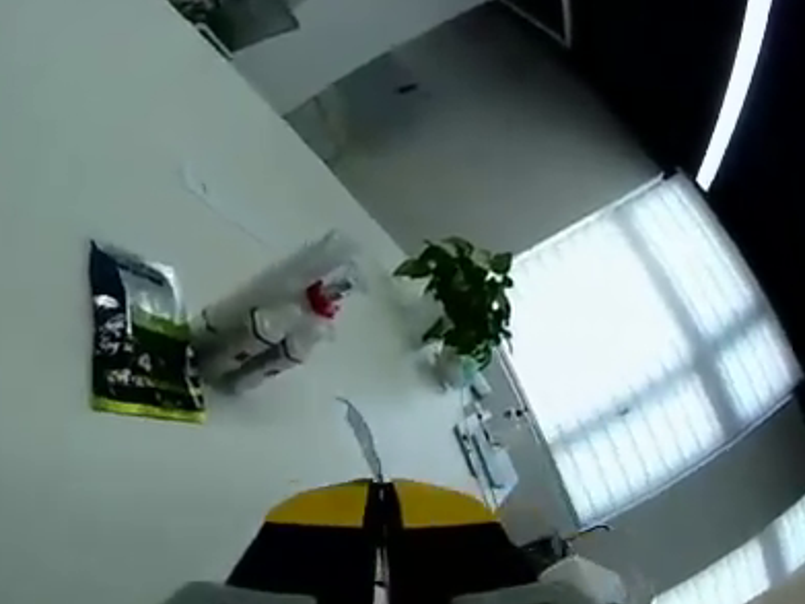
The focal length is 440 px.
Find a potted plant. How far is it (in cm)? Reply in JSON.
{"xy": [468, 279], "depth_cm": 116.6}
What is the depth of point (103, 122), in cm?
40.1
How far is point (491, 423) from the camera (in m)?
1.74
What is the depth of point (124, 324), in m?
0.31
